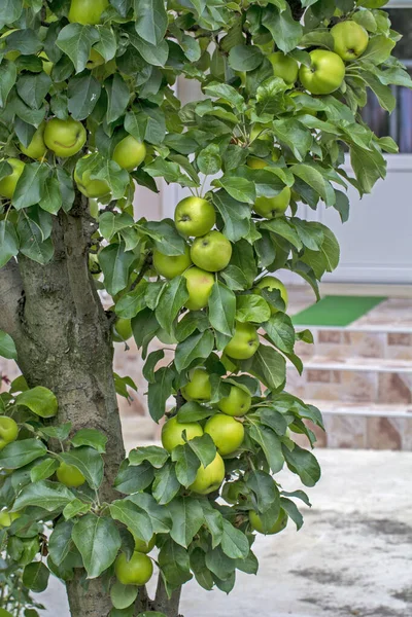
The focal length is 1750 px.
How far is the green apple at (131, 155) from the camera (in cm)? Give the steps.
Endpoints: (119, 166), (143, 143)
True size: about 5.6 cm
Size in the image = sqrt((143 - 119)^2 + (166 - 143)^2) = 33 px
Depth = focal length * true size / size in the image = 1750 * 5.6 / 33 = 297.0 cm
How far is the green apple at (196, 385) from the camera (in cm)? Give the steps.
Endpoints: (196, 368), (196, 401)
True size: about 5.7 cm
Size in the image = 401 - 368 = 33 px
Depth = focal length * true size / size in the image = 1750 * 5.7 / 33 = 302.3 cm
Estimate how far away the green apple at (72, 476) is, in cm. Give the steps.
Endpoints: (57, 468), (83, 484)
True size: about 5.4 cm
Size in the image = sqrt((83 - 57)^2 + (484 - 468)^2) = 31 px
Depth = focal length * true size / size in the image = 1750 * 5.4 / 31 = 304.8 cm
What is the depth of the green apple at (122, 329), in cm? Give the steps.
Endpoints: (122, 318), (122, 341)
True size: about 4.5 cm
Size in the image = 341 - 318 = 23 px
Depth = focal length * true size / size in the image = 1750 * 4.5 / 23 = 342.4 cm
